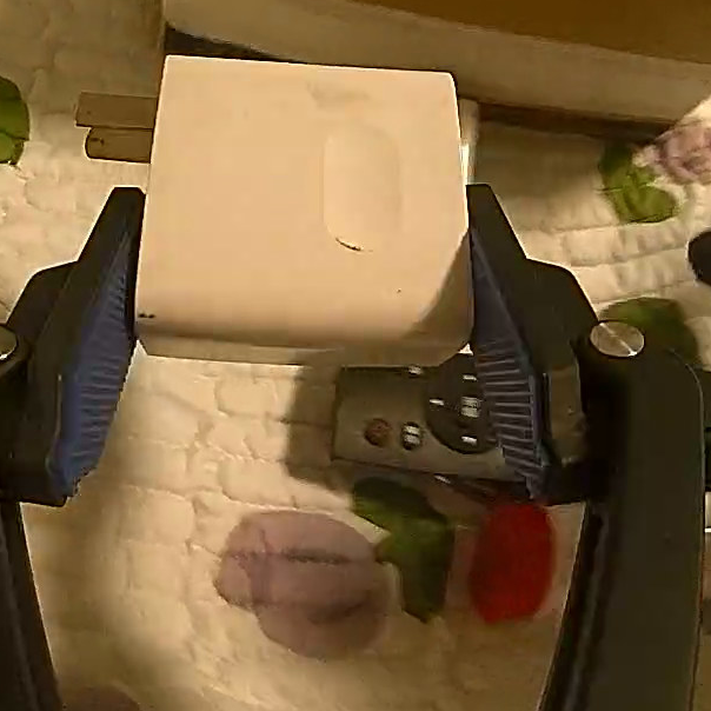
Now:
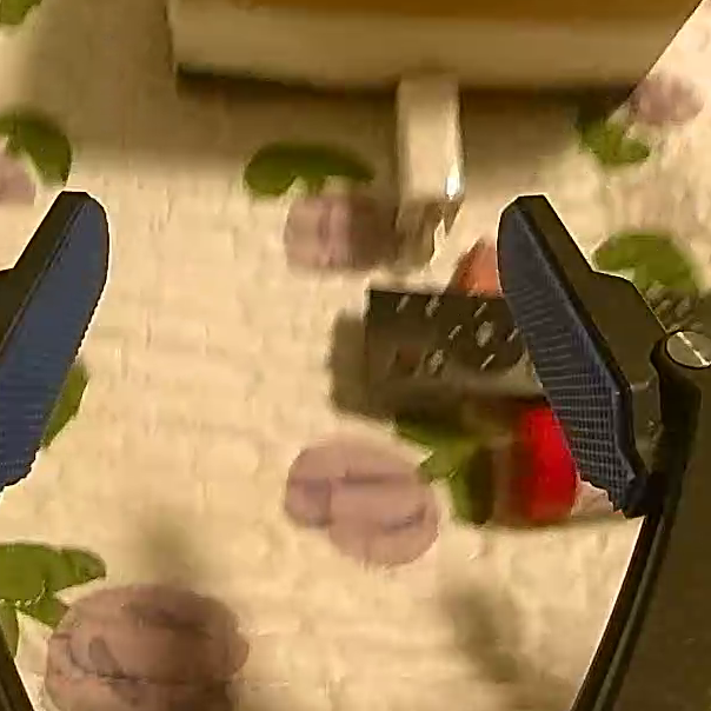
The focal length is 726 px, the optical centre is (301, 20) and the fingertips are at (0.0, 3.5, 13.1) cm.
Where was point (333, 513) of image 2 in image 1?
[270, 594]
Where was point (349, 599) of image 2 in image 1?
[275, 695]
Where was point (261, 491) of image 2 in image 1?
[191, 563]
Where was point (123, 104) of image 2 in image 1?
[96, 74]
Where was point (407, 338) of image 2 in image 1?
[382, 407]
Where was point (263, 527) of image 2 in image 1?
[187, 606]
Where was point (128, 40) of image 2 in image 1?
out of view
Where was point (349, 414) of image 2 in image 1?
[302, 483]
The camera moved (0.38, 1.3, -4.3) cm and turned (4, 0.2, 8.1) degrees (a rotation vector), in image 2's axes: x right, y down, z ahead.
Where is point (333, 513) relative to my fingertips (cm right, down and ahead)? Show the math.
In image 1: (270, 594)
Lens distortion: too large to triangulate
Depth ≈ 17.6 cm
Right of the camera ≈ 0.9 cm
Down from the camera ≈ 14.4 cm
Offset = (right, down, depth) - fingertips = (0.9, 14.4, 17.6) - (0.0, 3.5, 13.1) = (0.9, 10.9, 4.5) cm
Between the fingers? no
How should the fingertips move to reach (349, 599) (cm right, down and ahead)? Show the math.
In image 1: (275, 695)
Lens distortion: too large to triangulate
Depth ≈ 15.0 cm
Right of the camera ≈ 1.3 cm
Down from the camera ≈ 15.7 cm
Offset = (right, down, depth) - fingertips = (1.3, 15.7, 15.0) - (0.0, 3.5, 13.1) = (1.3, 12.2, 1.9) cm
Between the fingers? no
